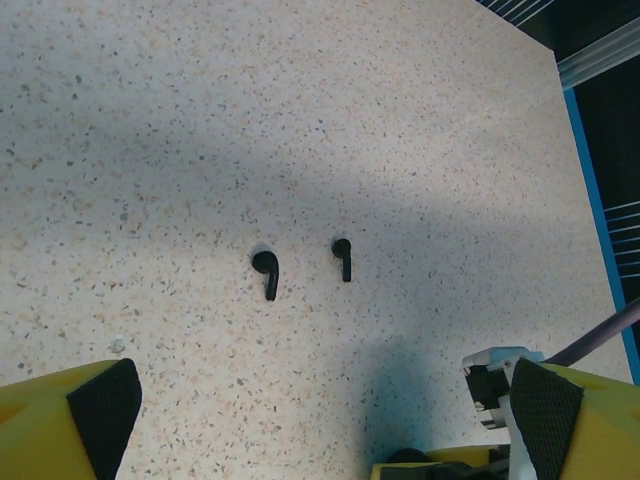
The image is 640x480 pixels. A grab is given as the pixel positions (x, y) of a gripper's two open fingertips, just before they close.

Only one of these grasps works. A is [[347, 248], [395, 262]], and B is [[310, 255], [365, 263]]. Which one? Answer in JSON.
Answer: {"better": "B", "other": "finger_hits_object"}

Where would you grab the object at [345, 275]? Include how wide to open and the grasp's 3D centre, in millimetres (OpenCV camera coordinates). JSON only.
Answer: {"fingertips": [[322, 261], [357, 261]], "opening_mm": 33, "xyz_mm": [15, 17, 294]}

